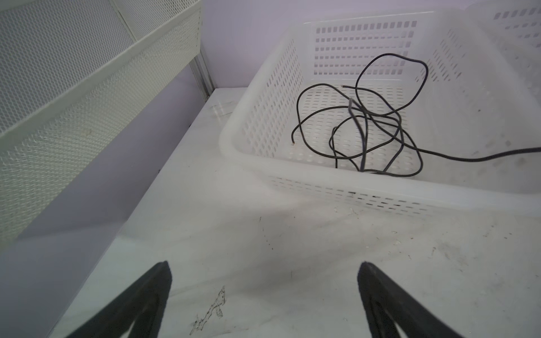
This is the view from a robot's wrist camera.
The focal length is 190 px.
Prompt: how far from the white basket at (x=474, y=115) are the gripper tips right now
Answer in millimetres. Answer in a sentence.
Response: From the fingertips, the distance to the white basket at (x=474, y=115) comes to 254 mm.

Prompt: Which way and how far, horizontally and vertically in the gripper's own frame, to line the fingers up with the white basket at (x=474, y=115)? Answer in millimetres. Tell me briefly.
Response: You'd move 214 mm to the right and 44 mm up.

